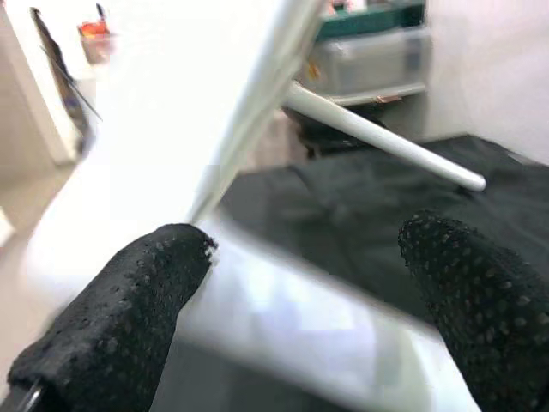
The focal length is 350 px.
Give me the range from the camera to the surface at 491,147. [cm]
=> The camera is 79.4cm from the surface at 491,147.
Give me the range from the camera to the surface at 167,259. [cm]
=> The camera is 7.7cm from the surface at 167,259.
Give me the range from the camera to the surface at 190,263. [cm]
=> The camera is 9.1cm from the surface at 190,263.
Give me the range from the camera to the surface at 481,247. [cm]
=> The camera is 7.5cm from the surface at 481,247.
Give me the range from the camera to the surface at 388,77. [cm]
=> The camera is 90.8cm from the surface at 388,77.
